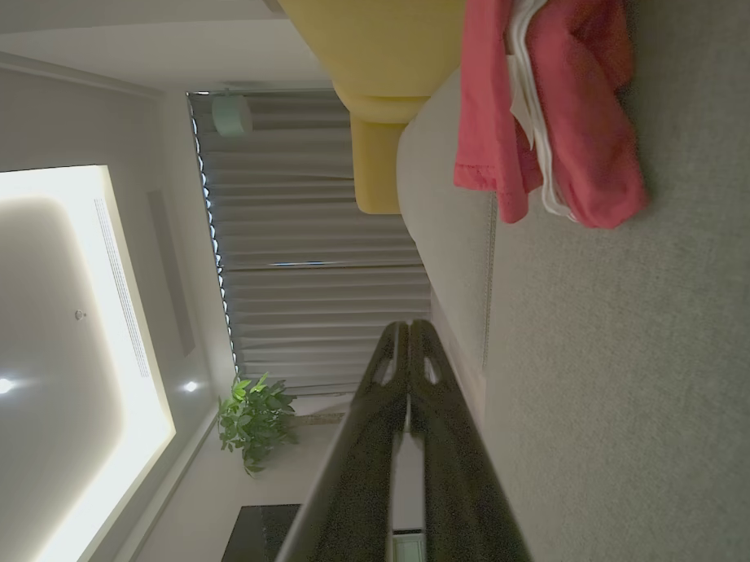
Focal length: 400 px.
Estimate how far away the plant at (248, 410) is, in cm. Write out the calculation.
Real span ≈ 63.6 cm
Edges: (232, 390), (277, 445)
Span in pixels = √((277 - 232)² + (445 - 390)²) = 71 px
Depth = focal length · real span / span in pixels = 400 · 63.6 / 71 = 358.3 cm
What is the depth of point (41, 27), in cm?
148.1
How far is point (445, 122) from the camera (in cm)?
78.4
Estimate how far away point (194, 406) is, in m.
3.834
